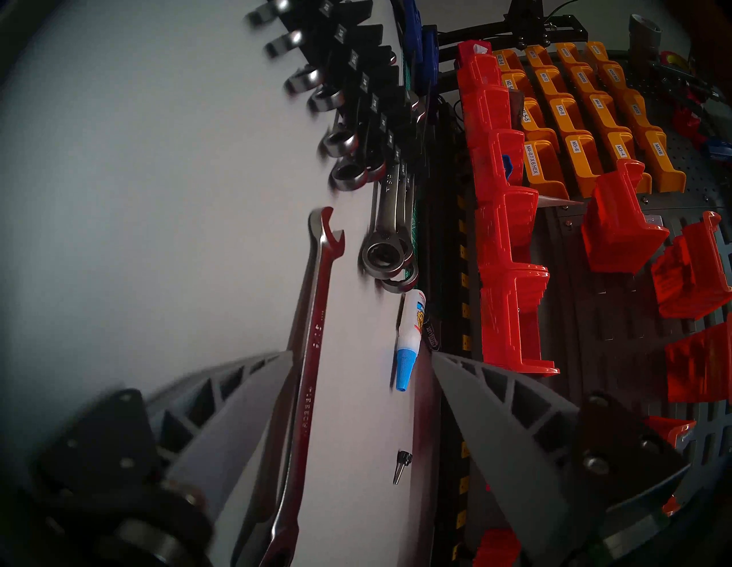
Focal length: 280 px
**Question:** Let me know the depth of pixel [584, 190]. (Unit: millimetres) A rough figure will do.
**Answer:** ~400mm

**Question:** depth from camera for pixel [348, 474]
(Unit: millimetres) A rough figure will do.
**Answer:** ~170mm

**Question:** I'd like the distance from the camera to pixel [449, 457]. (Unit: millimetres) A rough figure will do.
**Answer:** ~464mm

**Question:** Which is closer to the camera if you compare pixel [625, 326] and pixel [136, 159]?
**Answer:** Pixel [136, 159]

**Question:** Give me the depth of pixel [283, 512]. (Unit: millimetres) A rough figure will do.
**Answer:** ~109mm

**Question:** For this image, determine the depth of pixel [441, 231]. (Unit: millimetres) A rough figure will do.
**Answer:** ~571mm

